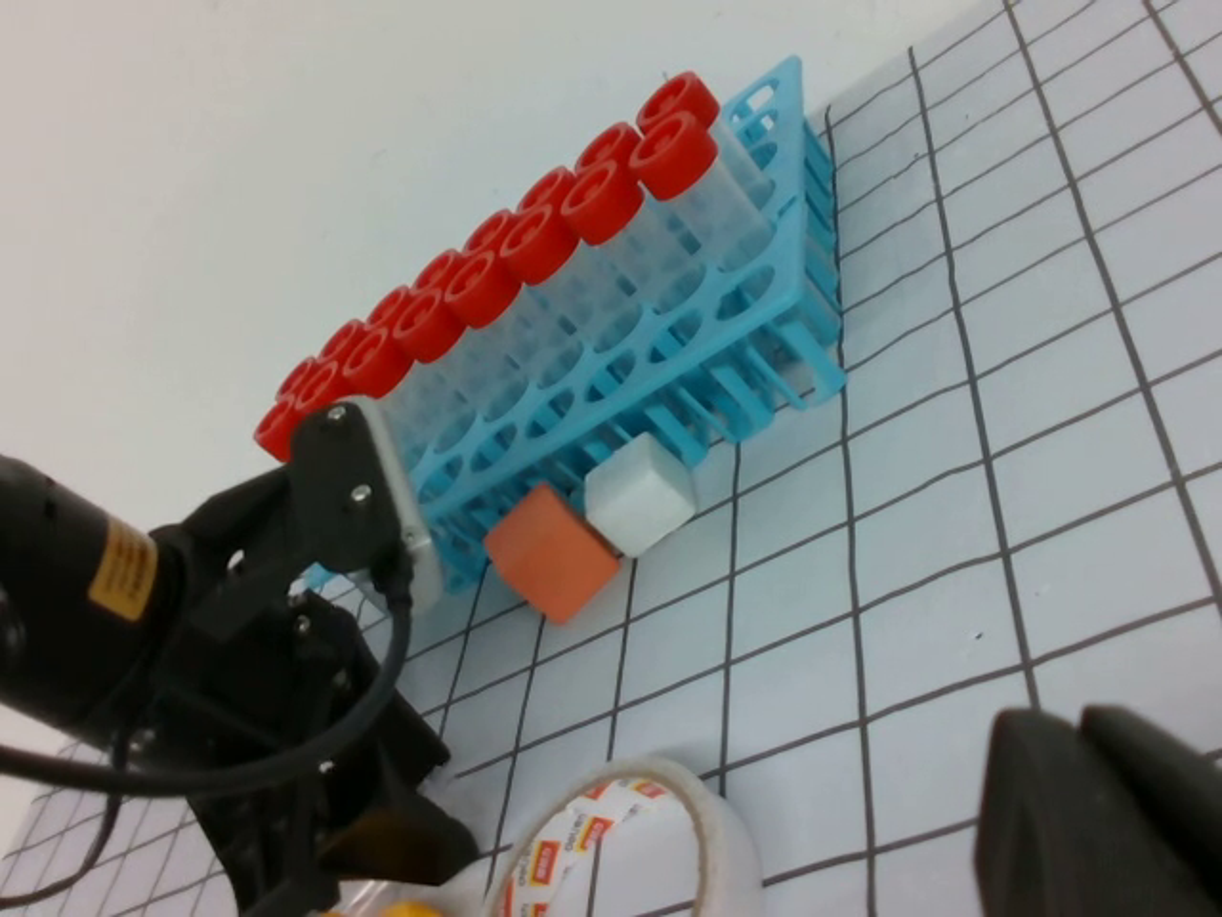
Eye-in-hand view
From the image, the width of the white block at (638, 495) is estimated at 1.6 in.
A string stretched from the orange block at (548, 554) to the white block at (638, 495) would measure 1.6 in.
Measured across, the cap at (676, 151) comes to 1.1 in.
Side to side, the width of the orange block at (548, 554) is about 1.8 in.
